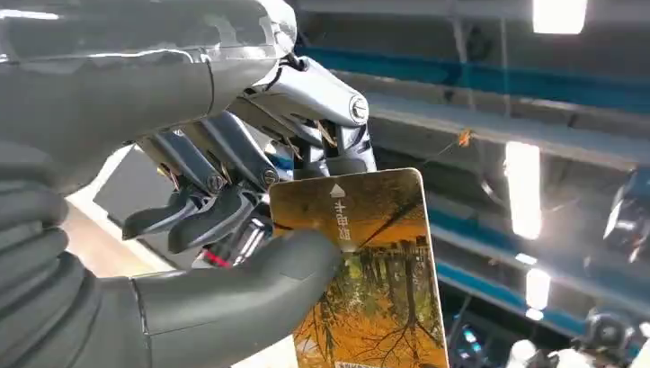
### Next: the surface at 568,144 or the surface at 440,122, which is closer to the camera? Reply in plain English.
It looks like the surface at 568,144 is nearer.

### I'm trying to figure out how much farther back the surface at 507,248 is than the surface at 493,131. Any idea? Reply in plain English.
Roughly 1.16 m.

### Along the viewing direction, how far away is the surface at 487,125? Reply in plain English.
Somewhere near 2.35 m.

### Given the surface at 359,64 and the surface at 491,231, return the one closer to the camera. Reply in plain English.
The surface at 359,64 is closer to the camera.

### What distance is there between the surface at 359,64 and the surface at 440,122? Reply in plain English.
Around 0.75 m.

### Distance between the surface at 487,125 and the surface at 568,144 please
Reply in plain English.
Best guess: 0.46 m.

